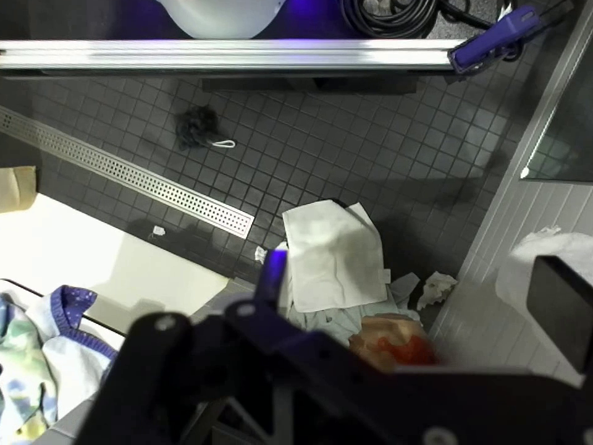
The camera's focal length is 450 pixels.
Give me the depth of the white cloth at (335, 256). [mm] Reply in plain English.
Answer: The white cloth at (335, 256) appears at a camera distance of 1290 mm.
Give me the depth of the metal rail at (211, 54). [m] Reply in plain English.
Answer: Along the camera's viewing axis, the metal rail at (211, 54) is 0.509 m out.
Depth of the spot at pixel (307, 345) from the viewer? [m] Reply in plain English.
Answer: From the lens, the spot at pixel (307, 345) is about 0.094 m away.
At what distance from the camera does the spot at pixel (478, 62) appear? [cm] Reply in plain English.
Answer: The depth of the spot at pixel (478, 62) is 42.0 cm.
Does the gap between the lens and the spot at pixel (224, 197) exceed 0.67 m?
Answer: yes
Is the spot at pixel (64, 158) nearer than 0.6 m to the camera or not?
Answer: no
